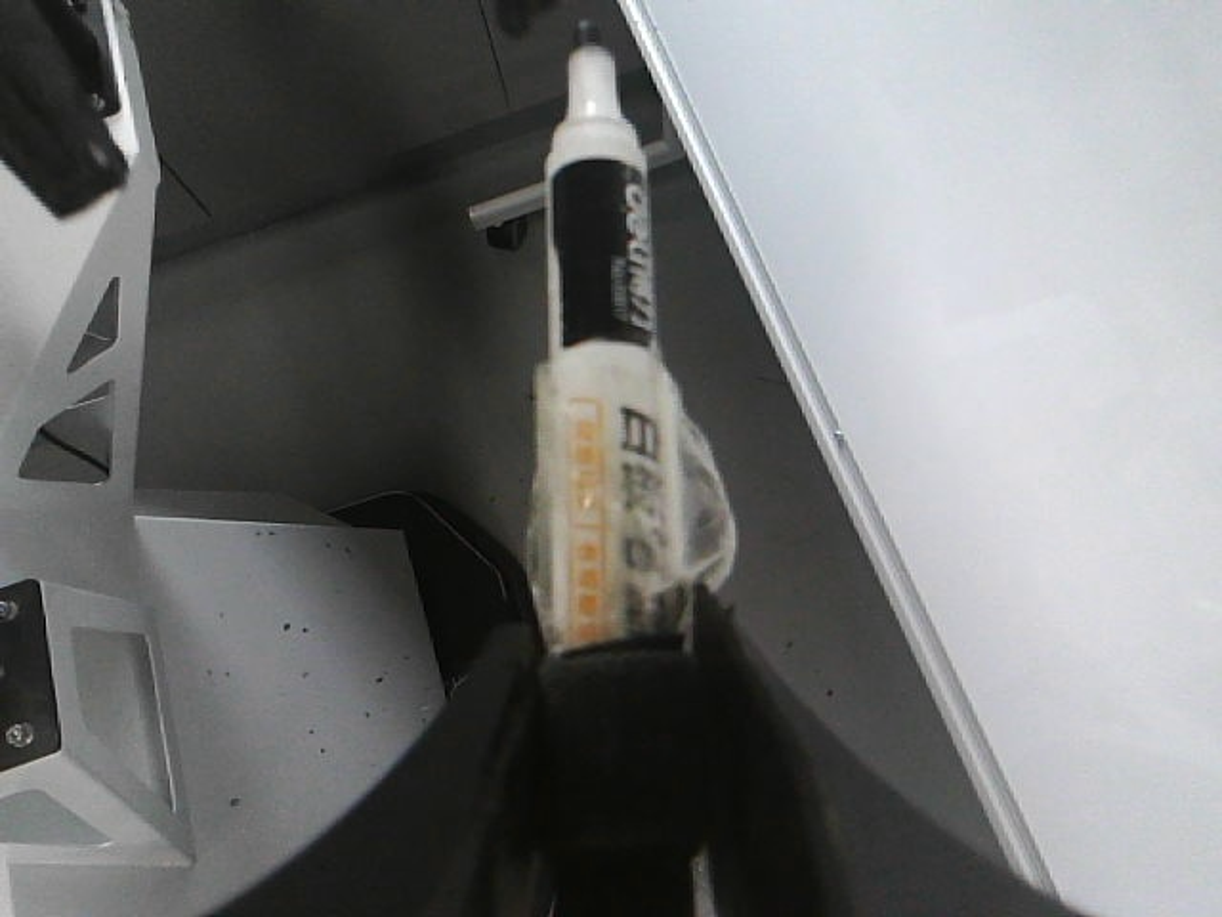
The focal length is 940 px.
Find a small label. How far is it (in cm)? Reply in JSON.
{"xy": [600, 195], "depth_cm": 13.1}
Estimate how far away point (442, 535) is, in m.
1.041
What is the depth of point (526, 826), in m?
0.071
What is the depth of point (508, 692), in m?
0.094
